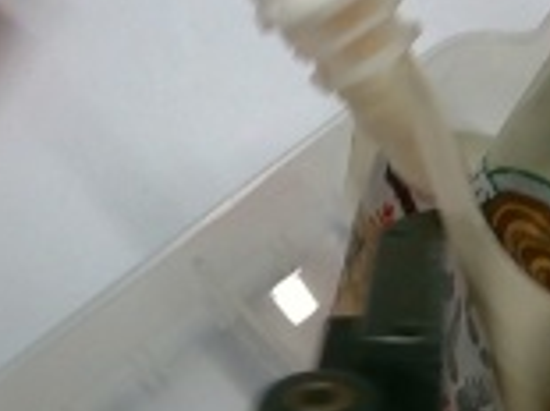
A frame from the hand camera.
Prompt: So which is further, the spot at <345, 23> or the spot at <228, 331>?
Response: spot at <228, 331>

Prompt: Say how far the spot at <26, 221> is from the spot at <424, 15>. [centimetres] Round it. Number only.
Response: 15

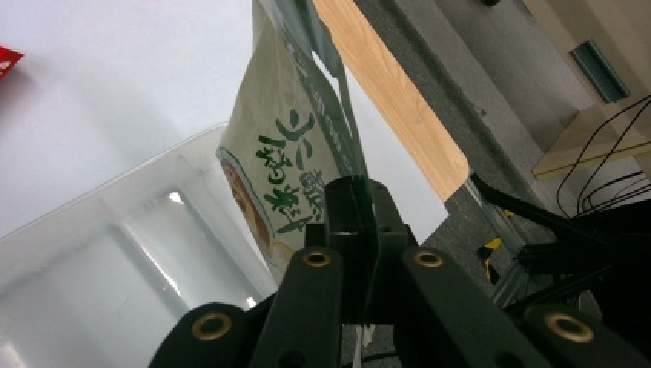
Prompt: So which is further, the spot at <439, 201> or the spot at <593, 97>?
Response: spot at <593, 97>

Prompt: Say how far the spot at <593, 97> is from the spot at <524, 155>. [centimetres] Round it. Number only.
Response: 34

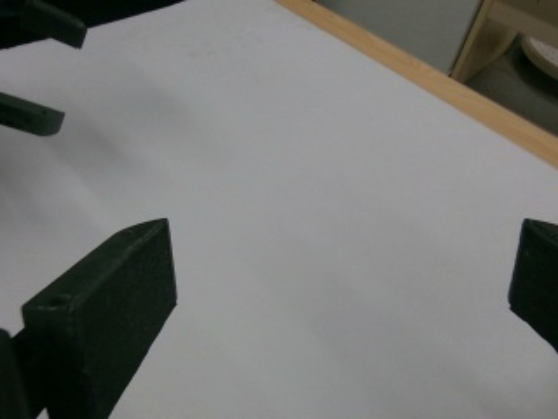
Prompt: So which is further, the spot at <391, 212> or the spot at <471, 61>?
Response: spot at <471, 61>

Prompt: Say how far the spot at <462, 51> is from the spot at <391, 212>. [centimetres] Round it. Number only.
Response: 133

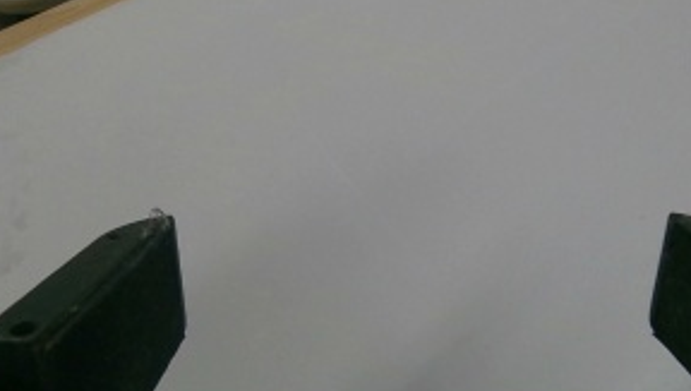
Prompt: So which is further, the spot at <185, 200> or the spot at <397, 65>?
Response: spot at <397, 65>

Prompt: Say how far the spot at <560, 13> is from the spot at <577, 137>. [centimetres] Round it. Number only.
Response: 9

